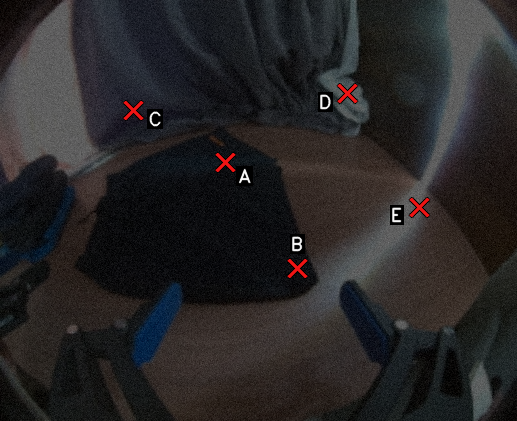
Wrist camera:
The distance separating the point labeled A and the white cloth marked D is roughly 37.3 cm.
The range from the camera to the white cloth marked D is 40.3 cm.
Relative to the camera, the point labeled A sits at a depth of 36.2 cm.
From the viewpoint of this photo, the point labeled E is 27.8 cm away.
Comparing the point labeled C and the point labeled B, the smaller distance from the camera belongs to the point labeled B.
